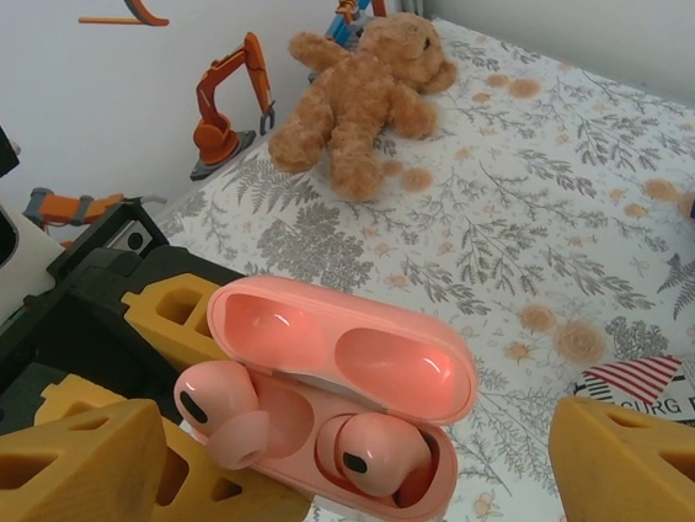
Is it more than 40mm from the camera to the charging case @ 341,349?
Yes.
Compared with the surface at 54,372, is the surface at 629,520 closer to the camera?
Yes.
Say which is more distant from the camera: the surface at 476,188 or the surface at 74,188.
surface at 74,188
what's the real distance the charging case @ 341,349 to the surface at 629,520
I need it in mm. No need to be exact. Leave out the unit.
56
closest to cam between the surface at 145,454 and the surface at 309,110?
surface at 145,454
